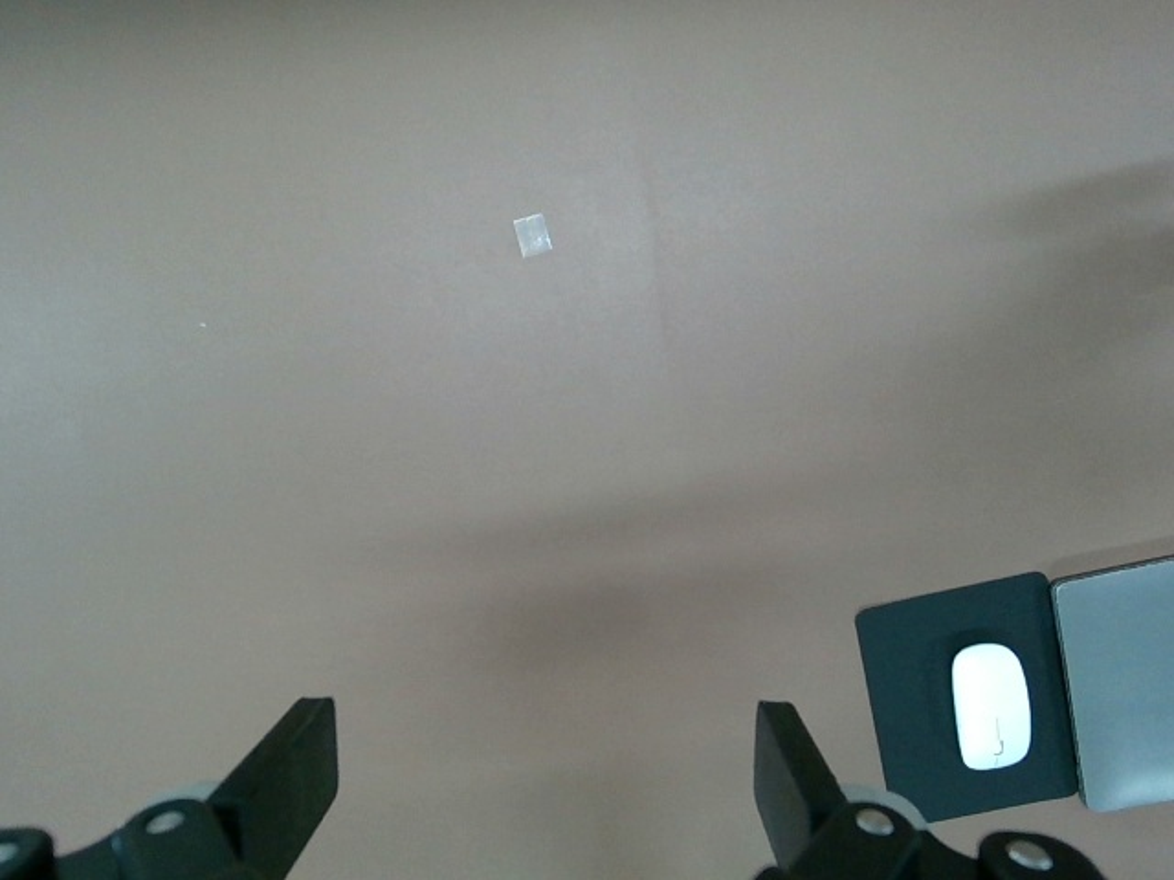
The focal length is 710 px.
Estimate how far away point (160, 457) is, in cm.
59.4
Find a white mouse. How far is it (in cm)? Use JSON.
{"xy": [989, 704], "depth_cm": 59.2}
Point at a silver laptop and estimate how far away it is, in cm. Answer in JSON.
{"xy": [1123, 684], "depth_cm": 59.2}
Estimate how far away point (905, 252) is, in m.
0.56
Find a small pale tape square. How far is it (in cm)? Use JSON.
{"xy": [534, 237], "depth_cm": 56.1}
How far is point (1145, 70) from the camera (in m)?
0.53
